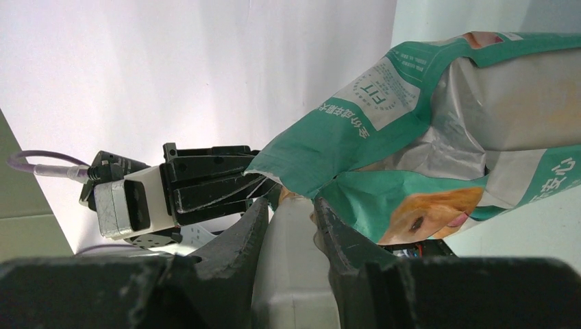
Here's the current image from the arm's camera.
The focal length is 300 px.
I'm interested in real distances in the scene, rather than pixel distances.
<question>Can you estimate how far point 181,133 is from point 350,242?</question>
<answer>768 mm.</answer>
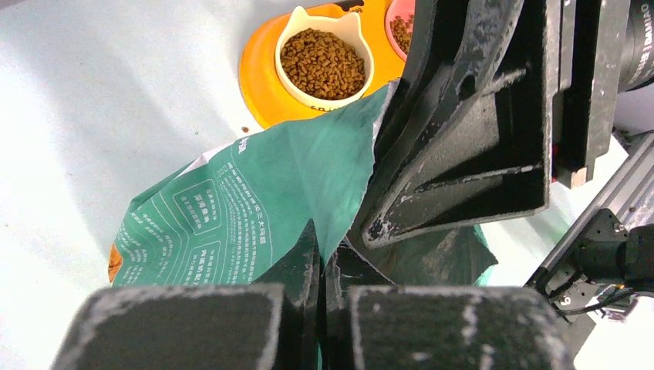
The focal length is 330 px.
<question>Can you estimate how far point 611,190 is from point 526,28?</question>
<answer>630 mm.</answer>
